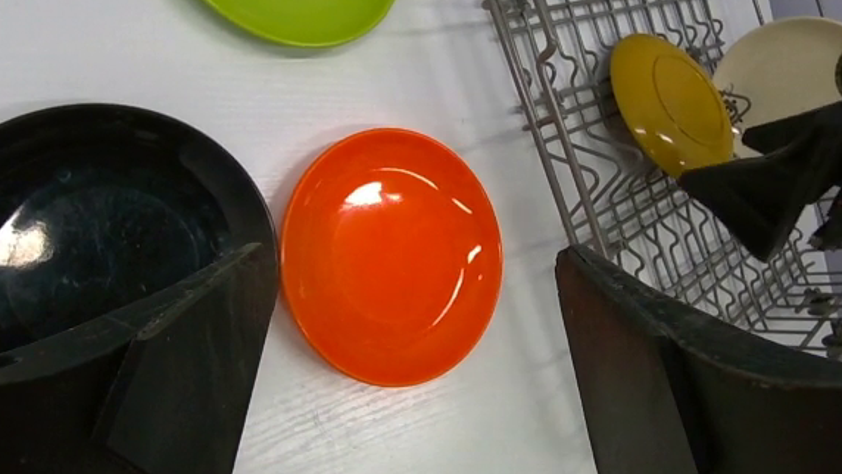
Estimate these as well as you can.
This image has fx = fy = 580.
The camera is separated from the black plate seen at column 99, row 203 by 10 inches.
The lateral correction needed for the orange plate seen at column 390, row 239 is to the left.
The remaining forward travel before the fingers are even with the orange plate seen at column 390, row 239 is 5 inches.
